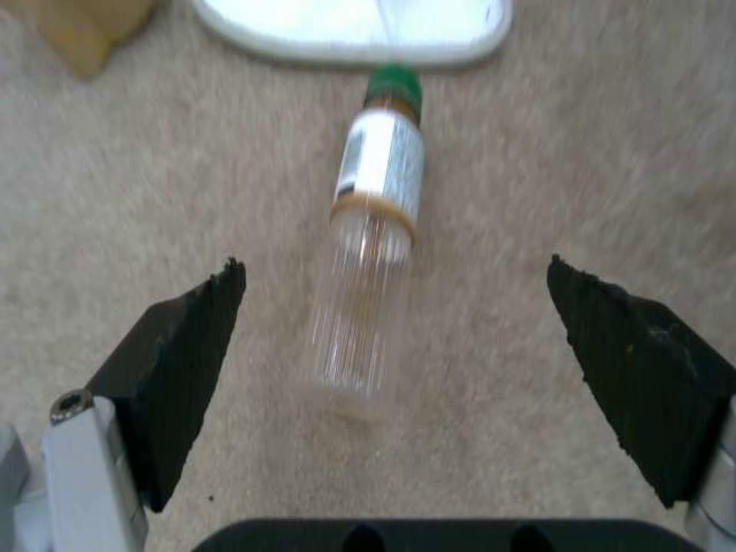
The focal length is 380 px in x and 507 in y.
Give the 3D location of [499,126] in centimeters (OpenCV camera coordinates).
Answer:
(9.9, -8.5, 28.6)

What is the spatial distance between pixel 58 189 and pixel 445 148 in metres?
0.271

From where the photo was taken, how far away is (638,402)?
8.8cm

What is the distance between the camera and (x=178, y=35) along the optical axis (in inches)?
11.87

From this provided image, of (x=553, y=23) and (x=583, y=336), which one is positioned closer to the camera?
(x=583, y=336)

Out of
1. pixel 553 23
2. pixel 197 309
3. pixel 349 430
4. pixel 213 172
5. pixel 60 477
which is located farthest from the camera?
pixel 553 23

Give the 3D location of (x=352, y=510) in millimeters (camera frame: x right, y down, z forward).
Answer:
(-10, 97, 204)

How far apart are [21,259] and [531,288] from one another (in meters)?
0.329

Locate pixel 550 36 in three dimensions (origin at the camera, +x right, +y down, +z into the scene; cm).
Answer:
(15.5, -15.3, 31.9)

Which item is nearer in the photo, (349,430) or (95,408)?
(95,408)

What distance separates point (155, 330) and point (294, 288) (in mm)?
153

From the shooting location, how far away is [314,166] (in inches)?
10.55

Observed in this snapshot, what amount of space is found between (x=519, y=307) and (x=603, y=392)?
0.475 feet

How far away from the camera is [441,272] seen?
24.6 centimetres

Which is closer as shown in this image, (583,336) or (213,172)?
(583,336)

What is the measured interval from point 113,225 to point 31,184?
0.211 feet

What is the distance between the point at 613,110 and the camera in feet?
0.969

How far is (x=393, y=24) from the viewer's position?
0.939 feet

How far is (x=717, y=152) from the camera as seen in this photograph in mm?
285

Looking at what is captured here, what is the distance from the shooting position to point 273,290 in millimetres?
238

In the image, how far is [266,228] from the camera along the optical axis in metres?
0.251

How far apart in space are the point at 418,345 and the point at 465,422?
43 mm

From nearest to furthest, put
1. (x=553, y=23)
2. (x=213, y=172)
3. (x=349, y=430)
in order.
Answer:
(x=349, y=430) < (x=213, y=172) < (x=553, y=23)
